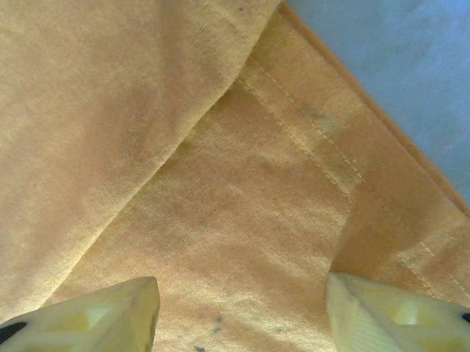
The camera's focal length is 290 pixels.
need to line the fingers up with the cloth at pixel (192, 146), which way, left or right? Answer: Left
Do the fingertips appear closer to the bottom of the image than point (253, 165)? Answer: Yes
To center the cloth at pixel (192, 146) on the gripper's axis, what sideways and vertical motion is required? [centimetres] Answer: 1.7 centimetres to the left and 4.2 centimetres up
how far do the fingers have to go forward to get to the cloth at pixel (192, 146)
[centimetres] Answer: 2.0 centimetres
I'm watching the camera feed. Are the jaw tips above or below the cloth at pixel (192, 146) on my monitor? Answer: Below
